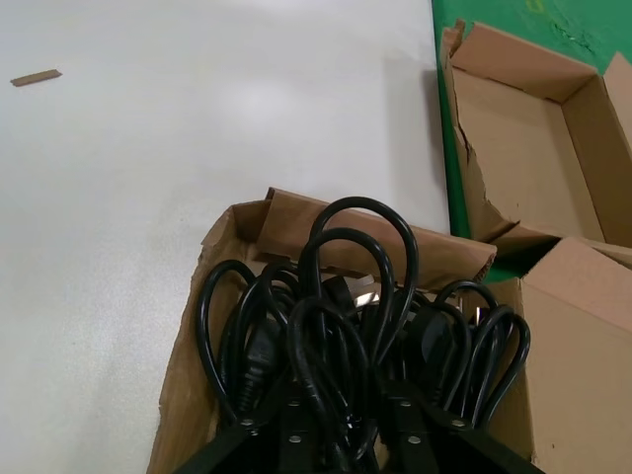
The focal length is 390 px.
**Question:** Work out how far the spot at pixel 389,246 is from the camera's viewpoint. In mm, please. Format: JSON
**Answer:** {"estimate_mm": 275}

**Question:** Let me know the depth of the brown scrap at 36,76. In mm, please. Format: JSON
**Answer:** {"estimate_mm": 295}

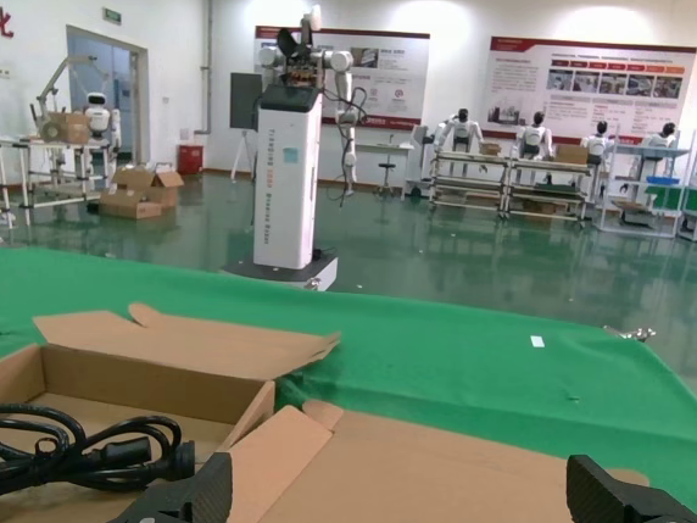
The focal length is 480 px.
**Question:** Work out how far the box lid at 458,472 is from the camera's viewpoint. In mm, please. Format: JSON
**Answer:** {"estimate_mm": 399}

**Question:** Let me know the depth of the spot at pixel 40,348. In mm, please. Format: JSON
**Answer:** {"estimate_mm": 486}

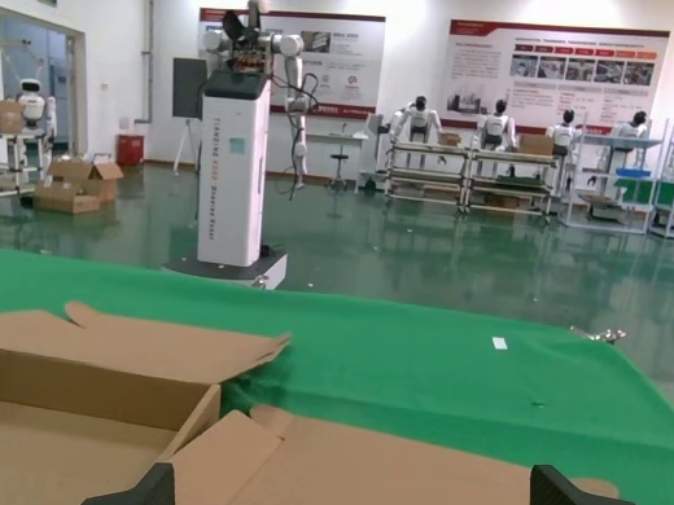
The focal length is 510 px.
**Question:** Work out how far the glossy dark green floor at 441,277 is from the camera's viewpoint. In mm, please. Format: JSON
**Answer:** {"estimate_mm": 3750}

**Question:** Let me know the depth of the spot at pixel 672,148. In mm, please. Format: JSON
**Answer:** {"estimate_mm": 5837}

